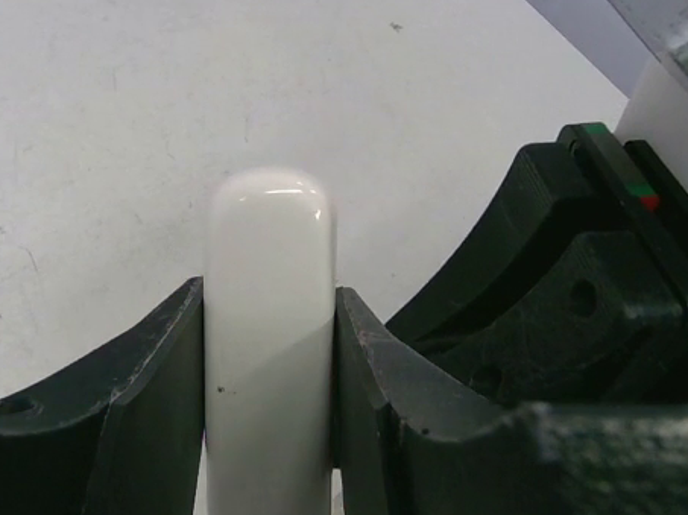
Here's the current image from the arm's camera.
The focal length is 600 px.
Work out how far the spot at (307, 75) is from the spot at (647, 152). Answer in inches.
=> Approximately 14.5 inches.
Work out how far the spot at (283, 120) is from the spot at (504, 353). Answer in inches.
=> Approximately 13.3 inches.
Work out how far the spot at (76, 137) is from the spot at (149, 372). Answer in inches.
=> Approximately 13.3 inches.
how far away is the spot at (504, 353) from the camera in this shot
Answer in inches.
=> The spot at (504, 353) sits about 5.7 inches away.
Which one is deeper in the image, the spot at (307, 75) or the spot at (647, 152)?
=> The spot at (307, 75), it's more distant.
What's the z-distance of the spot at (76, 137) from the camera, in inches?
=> I'd say 14.8 inches.
